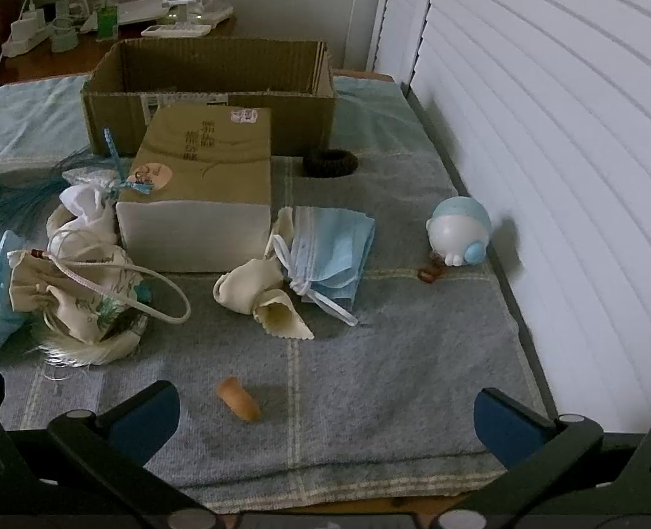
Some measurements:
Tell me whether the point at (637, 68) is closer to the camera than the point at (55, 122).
yes
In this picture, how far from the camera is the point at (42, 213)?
~325 mm
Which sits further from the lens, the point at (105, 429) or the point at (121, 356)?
the point at (121, 356)
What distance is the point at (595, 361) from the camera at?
~230 mm
